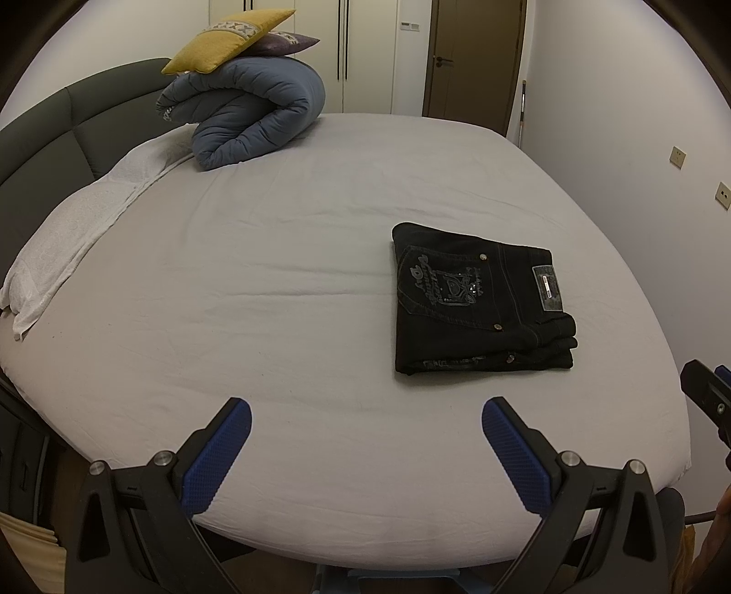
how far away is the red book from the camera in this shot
can't see any red book
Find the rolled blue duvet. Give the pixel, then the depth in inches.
x=251, y=119, 28 inches
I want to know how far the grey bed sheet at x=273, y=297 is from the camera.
15 inches
